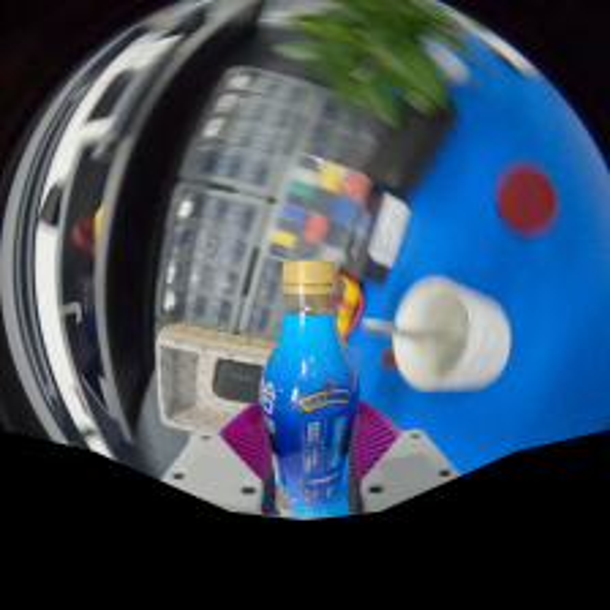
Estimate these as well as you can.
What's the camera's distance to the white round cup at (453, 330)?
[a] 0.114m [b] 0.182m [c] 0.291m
b
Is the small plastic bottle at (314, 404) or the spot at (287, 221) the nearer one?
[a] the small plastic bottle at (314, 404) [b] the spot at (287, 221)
a
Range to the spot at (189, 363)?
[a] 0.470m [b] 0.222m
a
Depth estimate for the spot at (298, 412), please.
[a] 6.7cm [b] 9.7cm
b
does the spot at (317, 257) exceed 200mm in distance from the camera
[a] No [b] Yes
b
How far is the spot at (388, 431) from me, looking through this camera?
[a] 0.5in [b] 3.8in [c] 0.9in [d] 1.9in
b
